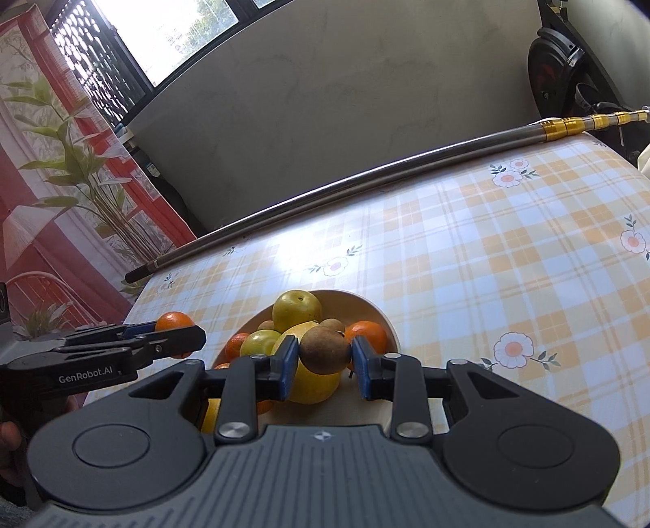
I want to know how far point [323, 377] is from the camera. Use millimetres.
201 millimetres
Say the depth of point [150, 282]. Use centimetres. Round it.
63 centimetres
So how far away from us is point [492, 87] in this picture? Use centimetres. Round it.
103 centimetres
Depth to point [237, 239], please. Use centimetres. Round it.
54 centimetres
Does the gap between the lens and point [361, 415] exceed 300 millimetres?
no
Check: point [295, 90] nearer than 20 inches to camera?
no
